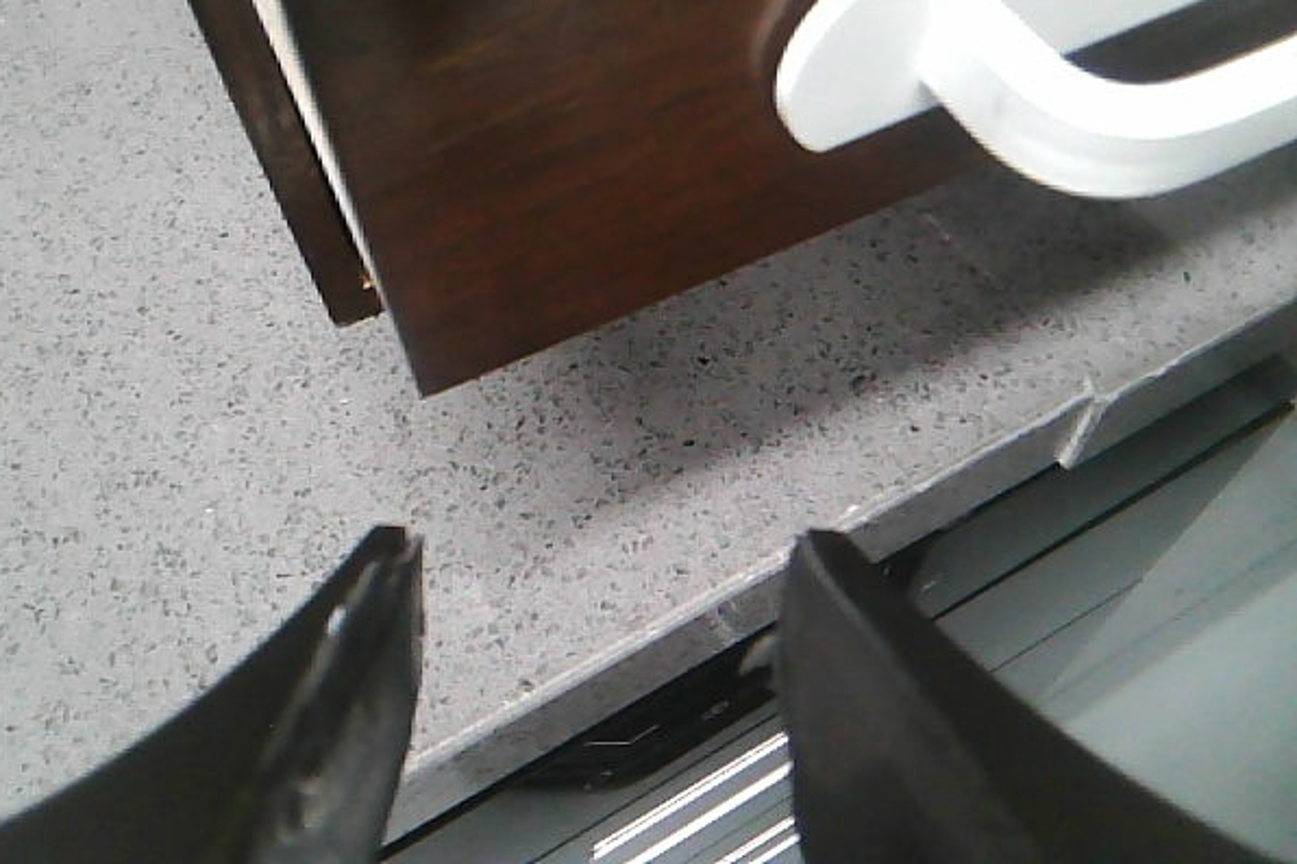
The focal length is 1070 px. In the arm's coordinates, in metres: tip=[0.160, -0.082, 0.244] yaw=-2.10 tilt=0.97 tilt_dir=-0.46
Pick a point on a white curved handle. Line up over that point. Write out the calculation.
White curved handle: pixel (1034, 38)
Where the gripper would land: (642, 827)
Gap right in the image ≈ 0.055 m
Gap up in the image ≈ 0.062 m
Image right, in the arm's axes = (cos(yaw), sin(yaw)) = (cos(-2.10), sin(-2.10)) = (-0.505, -0.863)
Image up, in the arm's axes = (-sin(yaw), cos(yaw)) = (0.863, -0.505)
Move = gap right * image right + gap up * image up = 0.055 * (-0.505, -0.863) + 0.062 * (0.863, -0.505) = (0.026, -0.079) m
Target = tip + move = (0.160, -0.082) + (0.026, -0.079) = (0.186, -0.161) m
Distance to move = sqrt(0.026^2 + (-0.079)^2) = 0.083 m
Already lined up (within 0.02 m)? 0.083 >= 0.02, so no
